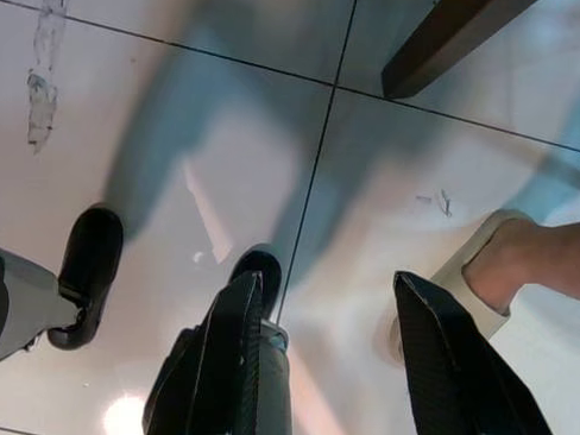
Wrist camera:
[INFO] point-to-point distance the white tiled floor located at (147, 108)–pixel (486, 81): 0.449 m
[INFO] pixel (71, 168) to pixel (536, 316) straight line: 0.659 m
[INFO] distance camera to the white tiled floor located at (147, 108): 0.629 m
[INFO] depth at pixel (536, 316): 0.676 m
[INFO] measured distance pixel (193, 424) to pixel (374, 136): 0.607 m
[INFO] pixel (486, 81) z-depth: 0.649 m
